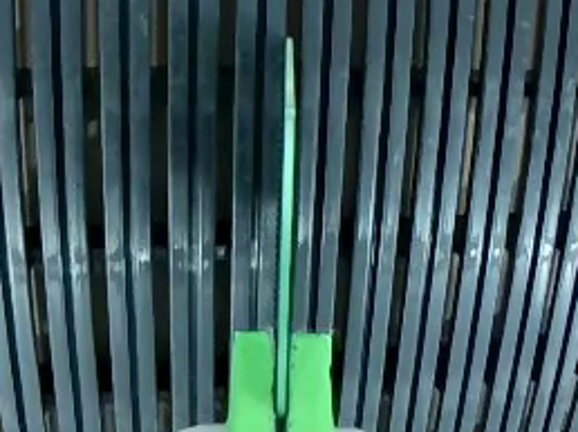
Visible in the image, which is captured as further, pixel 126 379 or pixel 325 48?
pixel 126 379

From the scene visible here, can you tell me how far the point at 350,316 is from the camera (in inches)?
8.46

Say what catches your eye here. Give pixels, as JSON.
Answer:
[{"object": "board", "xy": [290, 211]}]

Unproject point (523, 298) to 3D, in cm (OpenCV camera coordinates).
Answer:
(6.7, 2.4, 22.4)

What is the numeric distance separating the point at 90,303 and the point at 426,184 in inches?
3.61

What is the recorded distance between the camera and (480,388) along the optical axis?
0.766 feet

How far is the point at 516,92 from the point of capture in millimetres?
201

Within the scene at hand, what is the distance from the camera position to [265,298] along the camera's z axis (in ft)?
0.69

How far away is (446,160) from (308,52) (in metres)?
0.05

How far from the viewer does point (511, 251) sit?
22.0cm

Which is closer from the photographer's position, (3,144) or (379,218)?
(3,144)

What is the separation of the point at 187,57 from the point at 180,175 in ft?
0.10

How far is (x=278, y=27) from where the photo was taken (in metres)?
0.18

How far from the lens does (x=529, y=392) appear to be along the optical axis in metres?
0.24

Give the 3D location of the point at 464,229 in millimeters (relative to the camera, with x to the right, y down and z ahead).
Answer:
(48, 4, 214)

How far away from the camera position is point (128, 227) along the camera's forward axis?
19.7cm

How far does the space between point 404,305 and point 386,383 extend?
1.11 inches
